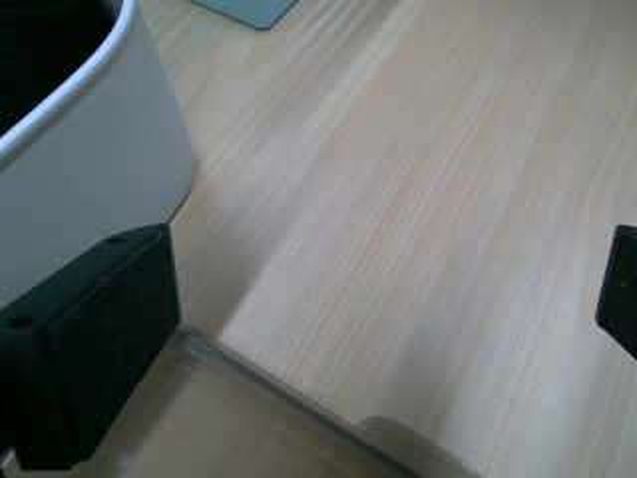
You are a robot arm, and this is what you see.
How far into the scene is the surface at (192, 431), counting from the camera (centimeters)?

14.3 centimeters.

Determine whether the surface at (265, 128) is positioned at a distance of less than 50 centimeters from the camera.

Yes

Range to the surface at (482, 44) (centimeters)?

About 21.2 centimeters.

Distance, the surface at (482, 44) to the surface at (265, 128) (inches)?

Around 4.7 inches, point to point.

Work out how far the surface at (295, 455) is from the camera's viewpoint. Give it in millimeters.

I'd say 138 millimeters.

